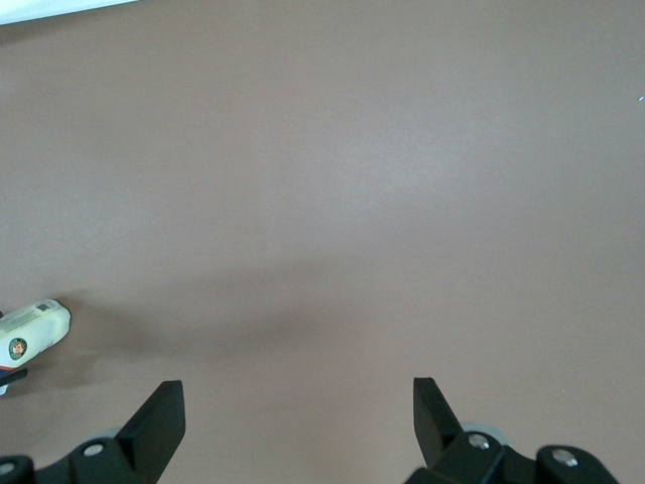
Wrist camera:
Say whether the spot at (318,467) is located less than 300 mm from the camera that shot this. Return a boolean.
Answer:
False
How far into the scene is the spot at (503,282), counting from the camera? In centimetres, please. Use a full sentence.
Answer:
Along the camera's viewing axis, the spot at (503,282) is 60.5 cm out.
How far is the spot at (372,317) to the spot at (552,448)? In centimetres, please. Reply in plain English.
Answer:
Straight-line distance, the spot at (372,317) to the spot at (552,448): 52.5 cm.
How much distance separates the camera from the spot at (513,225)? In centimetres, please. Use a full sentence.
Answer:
The estimated depth of the spot at (513,225) from the camera is 59.6 cm.
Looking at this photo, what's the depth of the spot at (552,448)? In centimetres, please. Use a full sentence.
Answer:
From the lens, the spot at (552,448) is about 9.9 cm away.
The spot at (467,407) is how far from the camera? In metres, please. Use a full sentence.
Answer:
The spot at (467,407) appears at a camera distance of 0.626 m.
